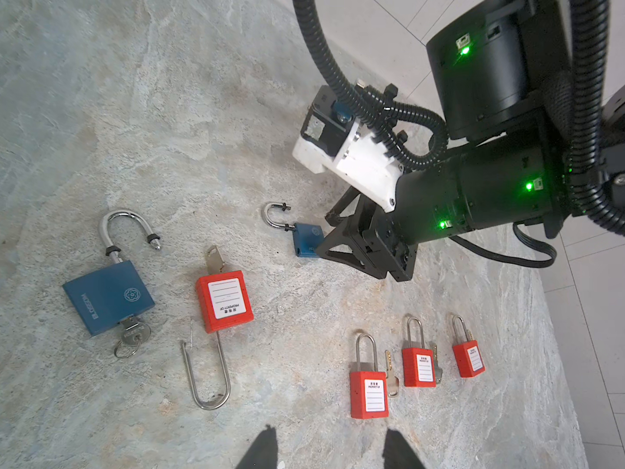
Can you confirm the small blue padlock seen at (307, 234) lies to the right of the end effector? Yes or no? no
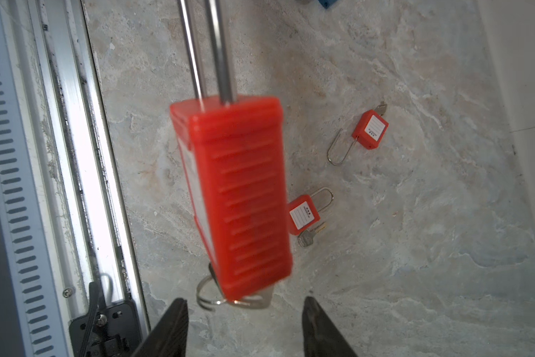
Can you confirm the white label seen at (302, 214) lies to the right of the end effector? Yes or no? yes
